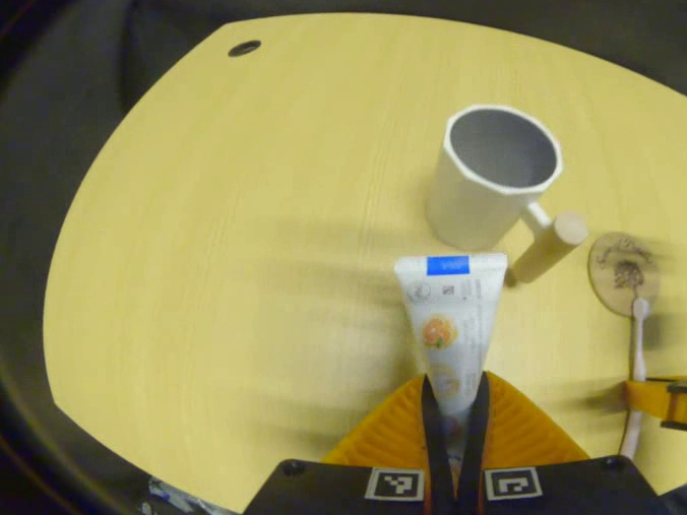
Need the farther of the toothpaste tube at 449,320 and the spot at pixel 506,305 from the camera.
the spot at pixel 506,305
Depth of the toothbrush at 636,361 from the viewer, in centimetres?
20.3 cm
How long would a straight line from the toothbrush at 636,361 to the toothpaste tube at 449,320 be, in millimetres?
270 mm
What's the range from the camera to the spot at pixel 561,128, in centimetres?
33.0 cm
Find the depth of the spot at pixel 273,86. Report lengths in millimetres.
418 mm
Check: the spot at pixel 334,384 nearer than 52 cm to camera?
yep
